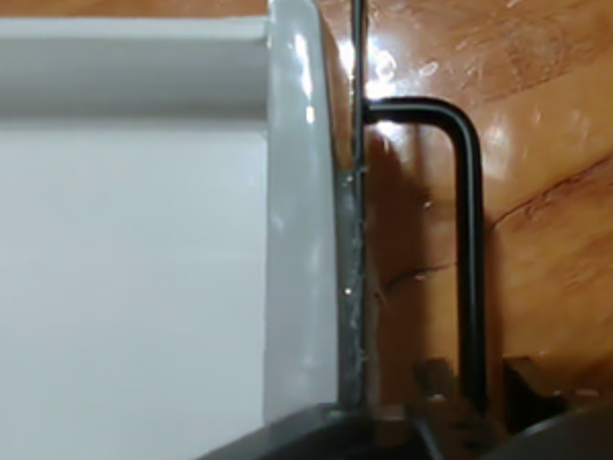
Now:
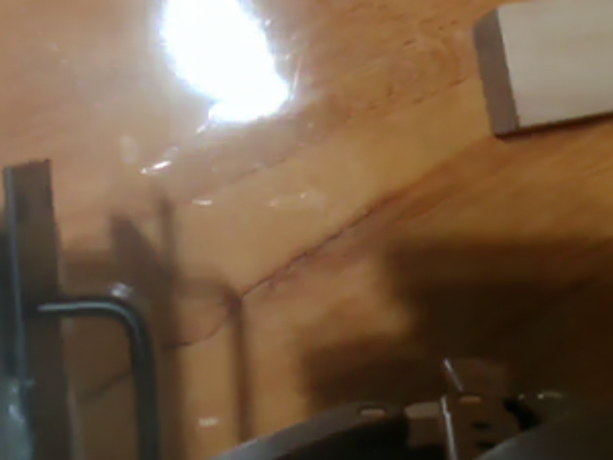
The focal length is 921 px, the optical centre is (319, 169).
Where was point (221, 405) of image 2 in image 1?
hidden
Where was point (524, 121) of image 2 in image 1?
out of view
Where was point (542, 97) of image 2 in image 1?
out of view
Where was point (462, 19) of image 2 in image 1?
out of view
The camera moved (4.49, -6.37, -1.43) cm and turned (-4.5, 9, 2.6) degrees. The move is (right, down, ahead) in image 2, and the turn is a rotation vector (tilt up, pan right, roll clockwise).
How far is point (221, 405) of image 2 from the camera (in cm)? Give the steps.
Same point in image 1: hidden, so can't triangulate
Depth ≈ 39.1 cm
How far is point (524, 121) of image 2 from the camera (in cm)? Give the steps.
Same point in image 1: out of view, so can't triangulate
Depth ≈ 34.3 cm
